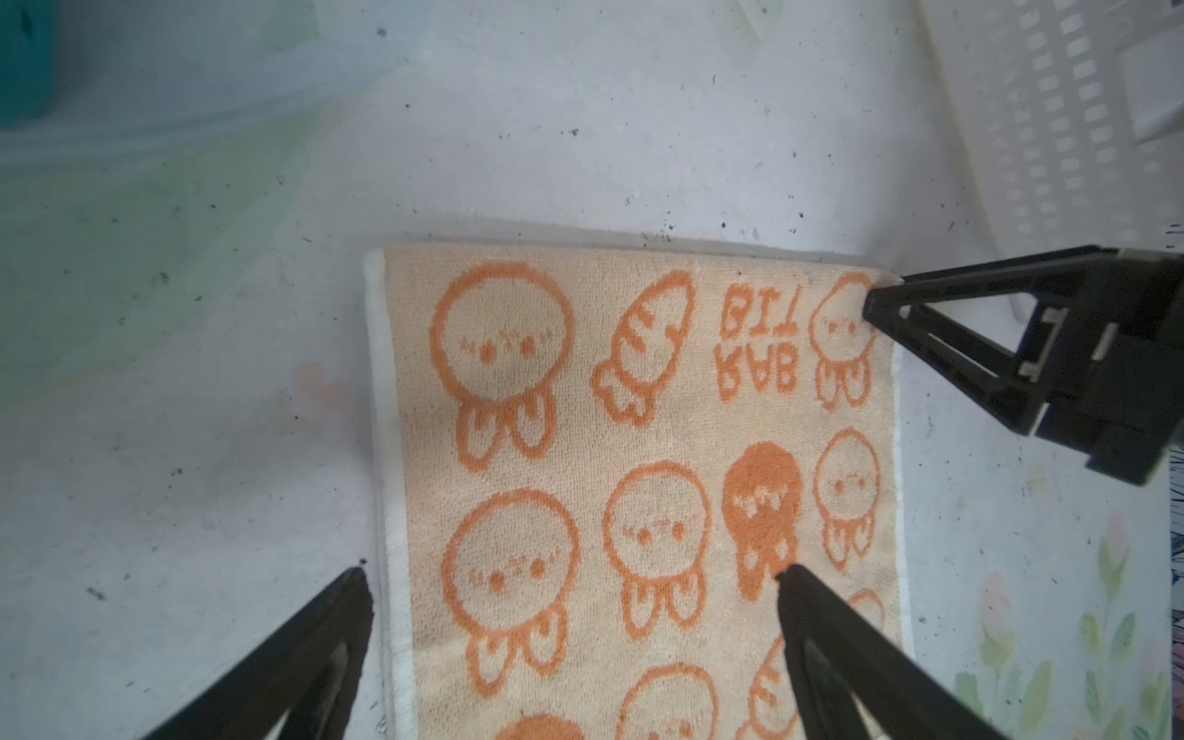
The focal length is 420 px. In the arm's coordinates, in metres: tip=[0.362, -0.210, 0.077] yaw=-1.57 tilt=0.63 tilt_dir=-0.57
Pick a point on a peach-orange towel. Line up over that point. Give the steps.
Peach-orange towel: at (635, 422)
Spot straight below the gripper: (509, 514)
Error right in the image ≈ 0.053 m
Error up in the image ≈ 0.029 m
Image right, in the arm's axes = (cos(yaw), sin(yaw)) = (cos(-1.57), sin(-1.57)) = (0.001, -1.000)
Image up, in the arm's axes = (-sin(yaw), cos(yaw)) = (1.000, 0.001)
Move = error right × image right + error up × image up = 0.053 × (0.001, -1.000) + 0.029 × (1.000, 0.001) = (0.029, -0.053) m
New position = tip + move = (0.362, -0.210) + (0.029, -0.053) = (0.391, -0.263) m
Distance to move = √(0.029² + (-0.053)²) = 0.060 m
Already lined up (within 0.02 m)? 0.060 ≥ 0.02, so no
